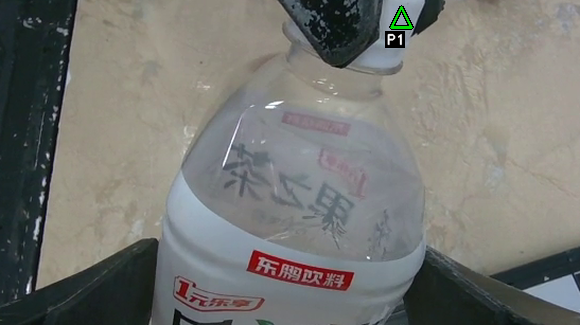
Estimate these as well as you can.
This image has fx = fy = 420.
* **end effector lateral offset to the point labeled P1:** right: 2.7 cm
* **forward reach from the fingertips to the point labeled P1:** 0.6 cm
